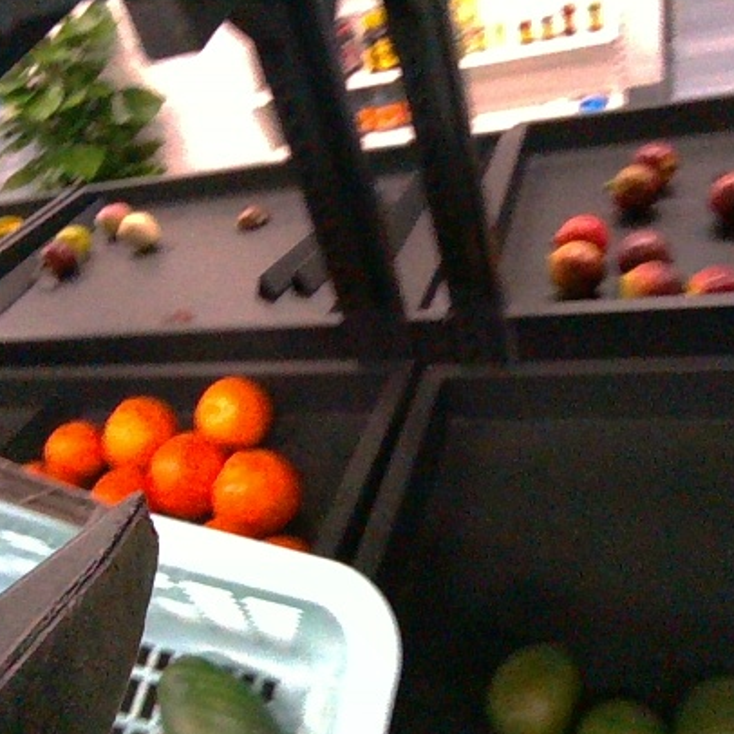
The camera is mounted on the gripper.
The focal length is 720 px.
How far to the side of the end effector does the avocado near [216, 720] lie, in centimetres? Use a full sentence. Relative to the jaws, the side-to-side position of the avocado near [216, 720] is 8.5 centimetres to the left.
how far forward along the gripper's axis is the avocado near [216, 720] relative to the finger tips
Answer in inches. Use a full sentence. The gripper's remaining advance to be level with the avocado near [216, 720] is 5.1 inches.
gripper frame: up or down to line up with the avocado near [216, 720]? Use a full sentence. In gripper coordinates, pointing straight at the avocado near [216, 720] requires the gripper to move down.
